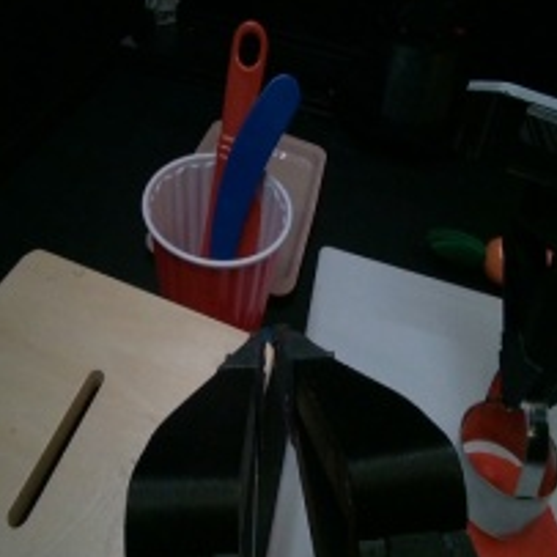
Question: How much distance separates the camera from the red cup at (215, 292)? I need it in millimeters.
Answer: ~259 millimeters.

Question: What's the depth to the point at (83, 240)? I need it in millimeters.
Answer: ~391 millimeters.

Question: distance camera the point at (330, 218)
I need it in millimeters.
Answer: ~451 millimeters.

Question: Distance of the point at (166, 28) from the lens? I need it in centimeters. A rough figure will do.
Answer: ~67 centimeters.

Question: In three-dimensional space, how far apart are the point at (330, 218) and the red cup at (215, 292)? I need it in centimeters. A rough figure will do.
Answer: ~22 centimeters.

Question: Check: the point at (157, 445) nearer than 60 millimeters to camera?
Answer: No.

